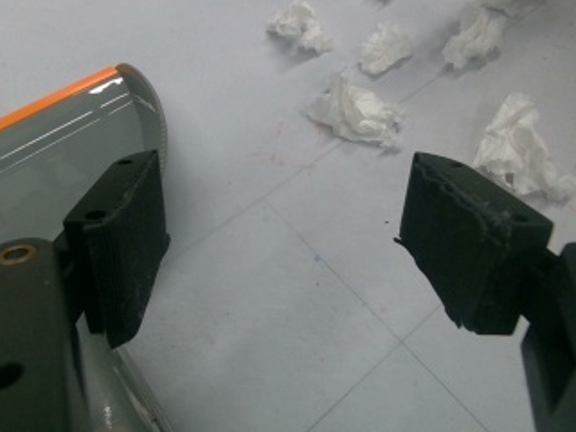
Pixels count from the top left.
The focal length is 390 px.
From the camera, how far is point x=470, y=171, in centimetres? Roughly is fine. Answer in JSON.
=> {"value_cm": 10}
Is it more than 36 cm from the camera to point x=110, y=110? Answer in JSON.
=> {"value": false}
Measure how far point x=45, y=62 and point x=470, y=171 are from each other. Report lengths in centimetres. Roughly is fine. Answer in JSON.
=> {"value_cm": 27}
Which one's further back, point x=45, y=62 or point x=224, y=152? Answer in JSON.
=> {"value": "point x=45, y=62"}
